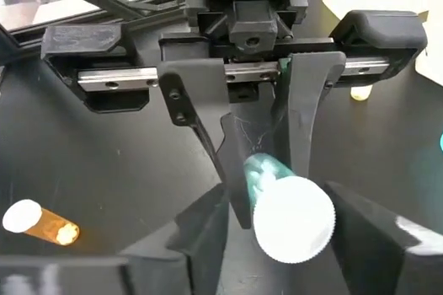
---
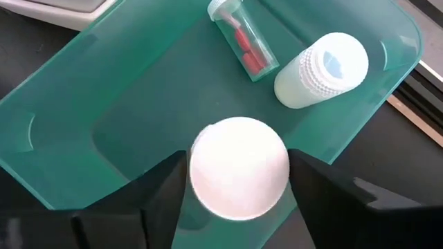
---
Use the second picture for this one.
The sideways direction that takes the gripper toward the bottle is right.
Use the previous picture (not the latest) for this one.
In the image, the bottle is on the right.
